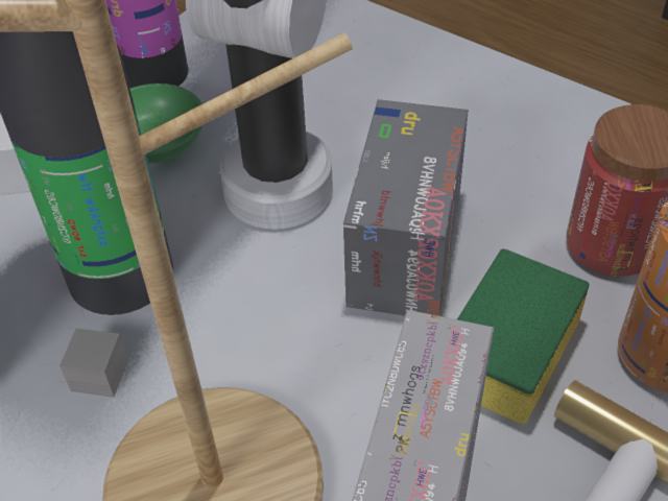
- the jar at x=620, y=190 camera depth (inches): 23.6
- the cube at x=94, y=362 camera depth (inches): 23.4
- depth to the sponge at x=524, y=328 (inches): 23.2
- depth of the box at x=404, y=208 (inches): 23.4
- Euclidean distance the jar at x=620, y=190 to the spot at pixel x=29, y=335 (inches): 16.0
